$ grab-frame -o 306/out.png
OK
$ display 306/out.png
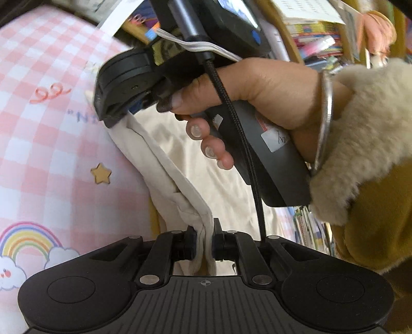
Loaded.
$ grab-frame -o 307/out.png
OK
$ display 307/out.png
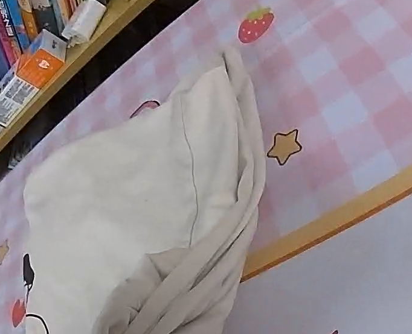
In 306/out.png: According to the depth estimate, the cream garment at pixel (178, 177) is 16 cm from the camera.
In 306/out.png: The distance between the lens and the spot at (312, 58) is 47 cm.
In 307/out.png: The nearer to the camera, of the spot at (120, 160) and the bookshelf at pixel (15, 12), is the spot at (120, 160).
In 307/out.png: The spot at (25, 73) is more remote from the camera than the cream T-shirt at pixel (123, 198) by 22 cm.
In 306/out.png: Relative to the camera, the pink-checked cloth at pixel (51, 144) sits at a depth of 14 cm.
